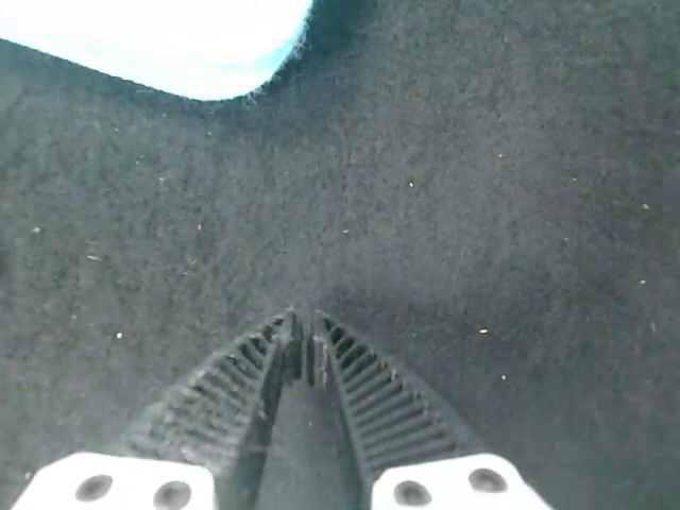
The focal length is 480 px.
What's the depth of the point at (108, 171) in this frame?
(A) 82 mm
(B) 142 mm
B
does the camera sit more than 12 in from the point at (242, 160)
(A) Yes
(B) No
B
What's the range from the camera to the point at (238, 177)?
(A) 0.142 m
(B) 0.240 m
A
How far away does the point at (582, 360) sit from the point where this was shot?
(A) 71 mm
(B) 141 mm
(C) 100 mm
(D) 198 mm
B
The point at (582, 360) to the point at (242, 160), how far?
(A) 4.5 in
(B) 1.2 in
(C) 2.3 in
A
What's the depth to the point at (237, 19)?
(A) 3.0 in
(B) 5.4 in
B
